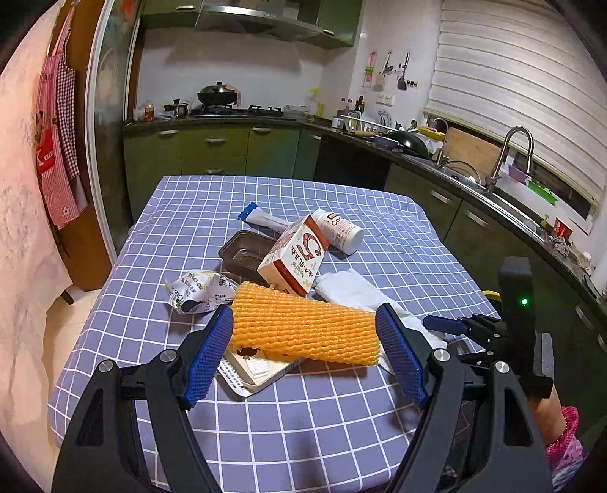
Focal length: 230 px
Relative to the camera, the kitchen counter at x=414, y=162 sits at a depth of 35.8 in.
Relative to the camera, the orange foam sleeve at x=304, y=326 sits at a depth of 7.6 in.
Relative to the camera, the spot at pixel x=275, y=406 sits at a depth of 6.4 in.
